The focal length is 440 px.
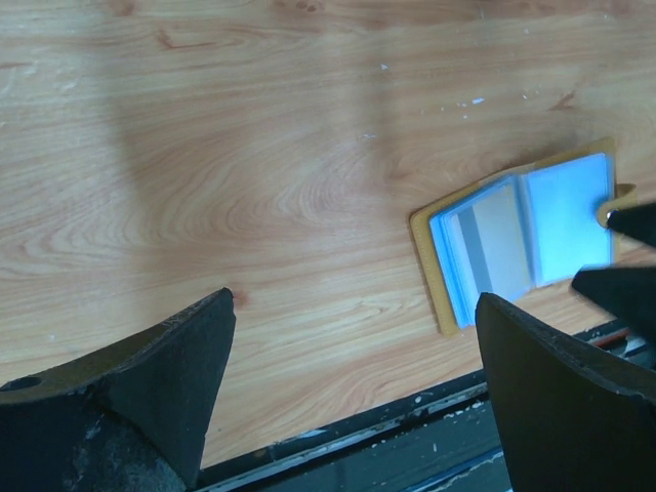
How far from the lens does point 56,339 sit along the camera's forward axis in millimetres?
243

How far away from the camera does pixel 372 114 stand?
260mm

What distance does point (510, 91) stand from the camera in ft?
0.94

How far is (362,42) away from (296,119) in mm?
57

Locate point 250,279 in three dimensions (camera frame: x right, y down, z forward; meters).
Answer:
(-0.046, 0.020, 0.267)

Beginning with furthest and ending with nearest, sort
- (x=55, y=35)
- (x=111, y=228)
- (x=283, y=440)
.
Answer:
(x=283, y=440), (x=111, y=228), (x=55, y=35)

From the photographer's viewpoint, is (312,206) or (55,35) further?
(312,206)

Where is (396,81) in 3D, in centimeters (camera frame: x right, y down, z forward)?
(4.0, -9.7, 25.9)

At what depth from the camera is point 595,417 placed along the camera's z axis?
73mm

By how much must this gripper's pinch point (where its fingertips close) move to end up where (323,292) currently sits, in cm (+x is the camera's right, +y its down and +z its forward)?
(-1.2, 1.1, 13.6)

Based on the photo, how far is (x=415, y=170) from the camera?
0.28 meters

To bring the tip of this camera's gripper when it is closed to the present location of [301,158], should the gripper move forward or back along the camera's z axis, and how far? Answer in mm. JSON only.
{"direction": "forward", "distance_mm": 106}

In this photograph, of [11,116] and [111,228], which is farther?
[111,228]

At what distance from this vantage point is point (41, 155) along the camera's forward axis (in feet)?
0.71

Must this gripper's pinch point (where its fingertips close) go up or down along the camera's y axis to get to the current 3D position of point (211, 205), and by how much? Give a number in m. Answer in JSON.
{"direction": "up", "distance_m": 0.041}

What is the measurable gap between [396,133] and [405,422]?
0.23m

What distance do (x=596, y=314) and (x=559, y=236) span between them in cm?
12.5

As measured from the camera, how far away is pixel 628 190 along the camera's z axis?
0.30m

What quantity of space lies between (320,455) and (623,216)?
261mm

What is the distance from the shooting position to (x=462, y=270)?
30.1 cm

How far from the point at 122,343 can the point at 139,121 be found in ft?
0.51

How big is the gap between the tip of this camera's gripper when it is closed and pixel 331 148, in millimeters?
134

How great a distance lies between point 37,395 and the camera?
68 millimetres

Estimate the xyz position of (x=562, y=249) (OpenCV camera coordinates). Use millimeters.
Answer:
(173, 3, 315)

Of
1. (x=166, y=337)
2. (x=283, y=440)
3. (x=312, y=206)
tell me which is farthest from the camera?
(x=283, y=440)

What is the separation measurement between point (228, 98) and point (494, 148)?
176 millimetres

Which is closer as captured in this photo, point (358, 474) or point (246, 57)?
point (246, 57)
